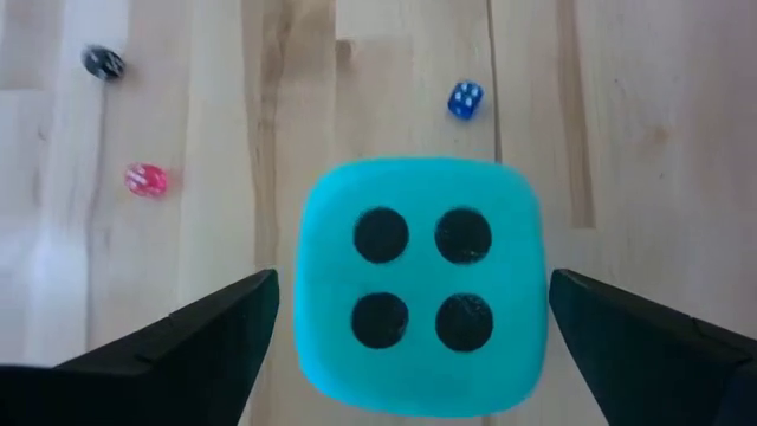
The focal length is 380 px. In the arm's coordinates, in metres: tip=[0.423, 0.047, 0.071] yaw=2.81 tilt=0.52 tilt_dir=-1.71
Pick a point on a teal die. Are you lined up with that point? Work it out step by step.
Teal die: pixel (421, 278)
Spot straight below the gripper: (417, 283)
Offset right in the picture ≈ 0.002 m
Offset up in the picture ≈ 0.002 m
Picture right, in the arm's axes = (cos(yaw), sin(yaw)) = (cos(2.81), sin(2.81)) = (-0.946, 0.326)
Picture up, in the arm's axes = (-sin(yaw), cos(yaw)) = (-0.326, -0.946)
Move = offset right × picture right + offset up × picture up = 0.002 × (-0.946, 0.326) + 0.002 × (-0.326, -0.946) = (-0.003, -0.001) m
Goal = tip + move = (0.423, 0.047) + (-0.003, -0.001) = (0.420, 0.046) m
Length of the move = √((-0.003)² + (-0.001)²) = 0.003 m
Lined up (within 0.02 m)? 0.003 < 0.02, so yes
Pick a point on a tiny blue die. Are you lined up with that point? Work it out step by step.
Tiny blue die: pixel (466, 96)
Spot straight below the gripper: (417, 283)
Offset right in the picture ≈ 0.025 m
Offset up in the picture ≈ 0.091 m
Picture right, in the arm's axes = (cos(yaw), sin(yaw)) = (cos(2.81), sin(2.81)) = (-0.946, 0.326)
Picture up, in the arm's axes = (-sin(yaw), cos(yaw)) = (-0.326, -0.946)
Move = offset right × picture right + offset up × picture up = 0.025 × (-0.946, 0.326) + 0.091 × (-0.326, -0.946) = (-0.053, -0.078) m
Goal = tip + move = (0.423, 0.047) + (-0.053, -0.078) = (0.370, -0.031) m
Length of the move = √((-0.053)² + (-0.078)²) = 0.094 m
Lined up (within 0.02 m)? 0.094 ≥ 0.02, so no
